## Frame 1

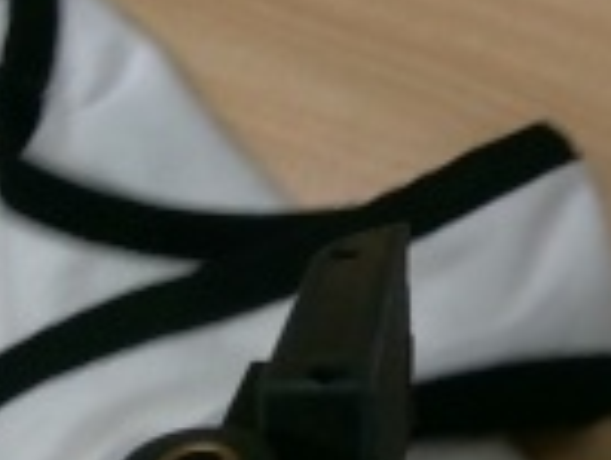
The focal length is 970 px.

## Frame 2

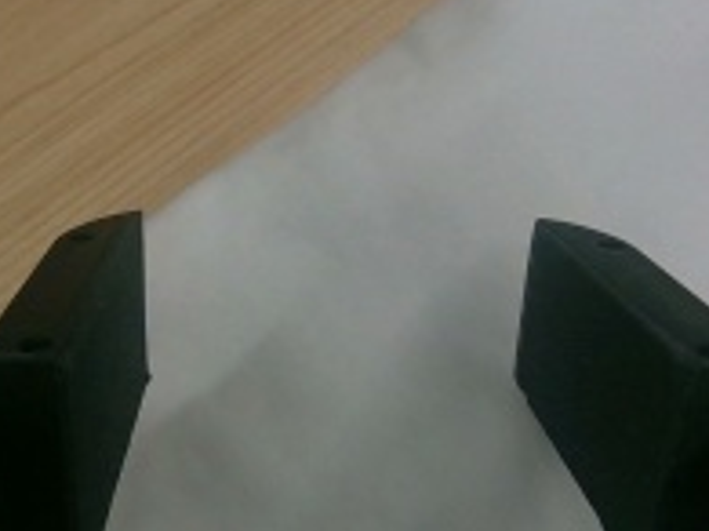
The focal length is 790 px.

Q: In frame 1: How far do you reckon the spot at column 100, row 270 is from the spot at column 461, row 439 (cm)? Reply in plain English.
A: Best guess: 7.3 cm.
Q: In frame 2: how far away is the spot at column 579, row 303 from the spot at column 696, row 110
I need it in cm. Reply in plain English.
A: Straight line: 8.3 cm.
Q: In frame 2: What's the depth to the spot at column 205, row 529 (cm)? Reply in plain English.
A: About 12.1 cm from the camera.
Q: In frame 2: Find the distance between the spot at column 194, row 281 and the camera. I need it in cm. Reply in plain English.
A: About 14.2 cm.
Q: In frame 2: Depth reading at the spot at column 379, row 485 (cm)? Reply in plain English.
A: That's 12.5 cm.
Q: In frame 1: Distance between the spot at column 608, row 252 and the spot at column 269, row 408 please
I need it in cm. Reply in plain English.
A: Roughly 10.2 cm.
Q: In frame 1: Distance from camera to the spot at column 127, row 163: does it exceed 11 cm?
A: yep
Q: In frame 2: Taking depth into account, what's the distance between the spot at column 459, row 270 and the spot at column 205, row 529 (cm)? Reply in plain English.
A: That's roughly 6.0 cm.
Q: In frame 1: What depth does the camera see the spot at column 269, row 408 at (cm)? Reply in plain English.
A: The camera is 7.4 cm from the spot at column 269, row 408.
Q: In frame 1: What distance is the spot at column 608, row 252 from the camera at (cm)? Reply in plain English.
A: Estimated at 16.0 cm.
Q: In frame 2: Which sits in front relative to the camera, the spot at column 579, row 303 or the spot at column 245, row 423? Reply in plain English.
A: The nearer one is the spot at column 579, row 303.
